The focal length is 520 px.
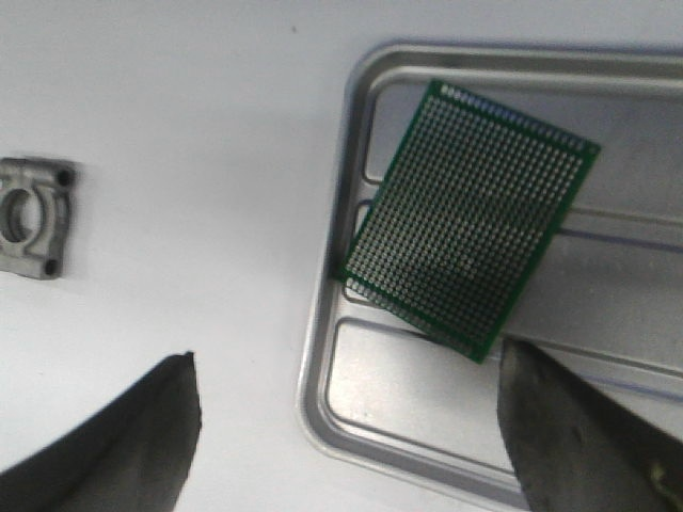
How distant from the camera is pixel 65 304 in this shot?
0.25 meters

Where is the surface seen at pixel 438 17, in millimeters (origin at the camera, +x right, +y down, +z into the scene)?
(36, -82, 191)

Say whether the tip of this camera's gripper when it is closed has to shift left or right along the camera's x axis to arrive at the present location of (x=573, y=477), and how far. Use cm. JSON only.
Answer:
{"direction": "right", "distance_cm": 3.4}

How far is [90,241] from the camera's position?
0.801ft

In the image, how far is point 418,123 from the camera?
0.19 m

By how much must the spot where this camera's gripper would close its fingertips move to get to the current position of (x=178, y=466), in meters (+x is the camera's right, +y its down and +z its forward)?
(-0.034, 0.012, -0.013)

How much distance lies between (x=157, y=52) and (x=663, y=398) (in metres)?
0.23

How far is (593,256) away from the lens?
0.557 ft

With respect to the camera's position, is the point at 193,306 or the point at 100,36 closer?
the point at 193,306

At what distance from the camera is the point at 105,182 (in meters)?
0.24

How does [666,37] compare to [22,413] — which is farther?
[22,413]

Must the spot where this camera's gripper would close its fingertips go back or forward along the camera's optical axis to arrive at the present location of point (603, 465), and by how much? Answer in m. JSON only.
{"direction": "back", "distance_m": 0.042}

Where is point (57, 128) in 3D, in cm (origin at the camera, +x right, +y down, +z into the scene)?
(-13.4, -5.5, 25.3)

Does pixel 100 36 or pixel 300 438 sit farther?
pixel 100 36

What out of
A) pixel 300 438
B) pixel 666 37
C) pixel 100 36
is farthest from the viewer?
pixel 100 36

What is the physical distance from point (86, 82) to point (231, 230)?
105 millimetres

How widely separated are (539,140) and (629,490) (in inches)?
5.10

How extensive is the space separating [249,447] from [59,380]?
4.01 inches

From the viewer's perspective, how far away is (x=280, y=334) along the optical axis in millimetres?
209

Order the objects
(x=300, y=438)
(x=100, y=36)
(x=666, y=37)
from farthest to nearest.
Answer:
(x=100, y=36) → (x=300, y=438) → (x=666, y=37)

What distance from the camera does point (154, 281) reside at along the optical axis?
0.23 meters

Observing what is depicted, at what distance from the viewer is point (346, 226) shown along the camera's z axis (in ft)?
0.65

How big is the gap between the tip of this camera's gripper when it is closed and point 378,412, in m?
0.08

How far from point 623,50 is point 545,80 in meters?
0.02

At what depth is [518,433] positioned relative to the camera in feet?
0.35

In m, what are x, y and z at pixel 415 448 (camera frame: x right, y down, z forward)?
(0.027, 0.072, 0.187)

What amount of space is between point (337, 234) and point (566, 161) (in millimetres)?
82
